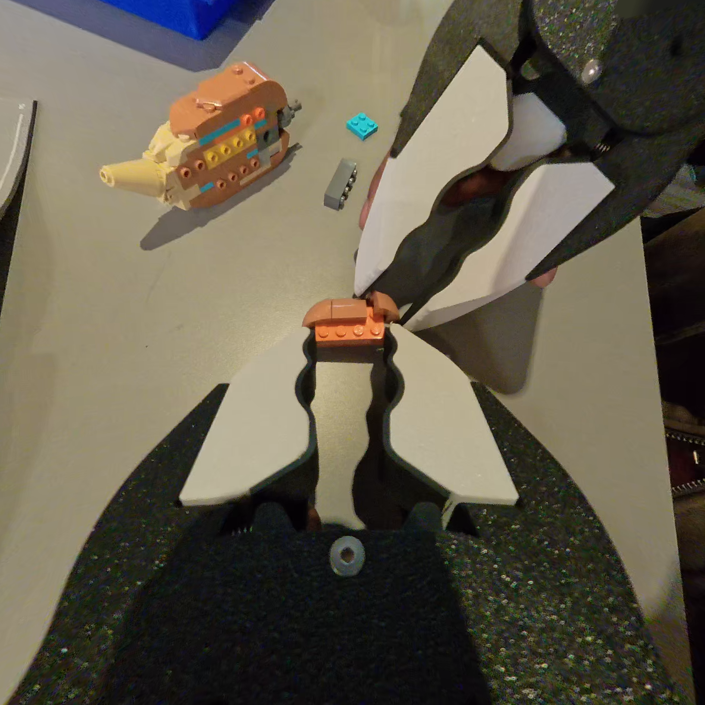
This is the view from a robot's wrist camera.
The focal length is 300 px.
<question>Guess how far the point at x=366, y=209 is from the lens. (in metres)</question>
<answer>Somewhere near 0.169 metres.</answer>
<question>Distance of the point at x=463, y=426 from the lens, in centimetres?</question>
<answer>Depth: 7.9 centimetres.</answer>
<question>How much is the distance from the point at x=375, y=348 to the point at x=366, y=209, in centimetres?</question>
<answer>roughly 7.9 centimetres</answer>
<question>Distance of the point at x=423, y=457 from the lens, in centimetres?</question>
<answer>Depth: 7.1 centimetres.</answer>
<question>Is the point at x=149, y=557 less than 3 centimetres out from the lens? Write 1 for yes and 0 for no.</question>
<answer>0</answer>
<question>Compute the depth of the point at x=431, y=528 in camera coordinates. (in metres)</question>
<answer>Roughly 0.057 metres from the viewpoint.</answer>
